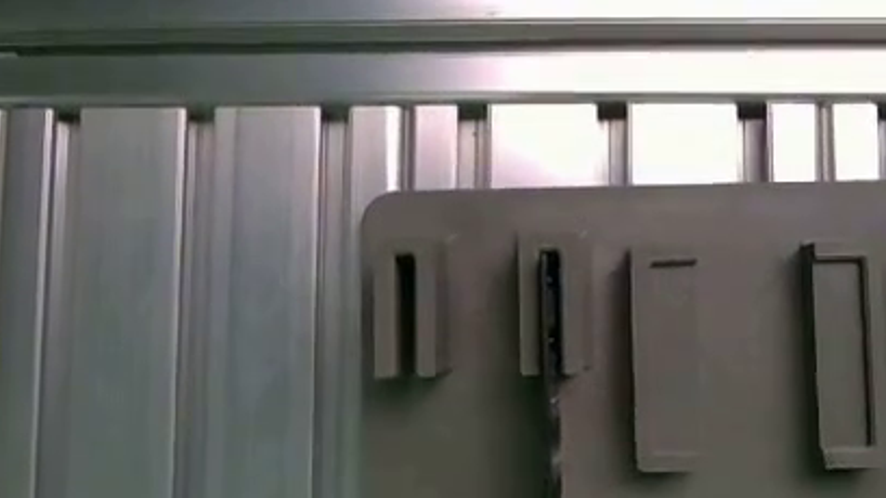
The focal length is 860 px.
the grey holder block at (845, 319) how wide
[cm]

Maybe 1.9 centimetres.

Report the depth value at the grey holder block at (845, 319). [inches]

Approximately 8.8 inches.

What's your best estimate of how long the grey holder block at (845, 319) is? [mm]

About 57 millimetres, I think.

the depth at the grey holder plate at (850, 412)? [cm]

I'd estimate 22.0 centimetres.

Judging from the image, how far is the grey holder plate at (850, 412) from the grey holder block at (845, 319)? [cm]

approx 2.4 centimetres

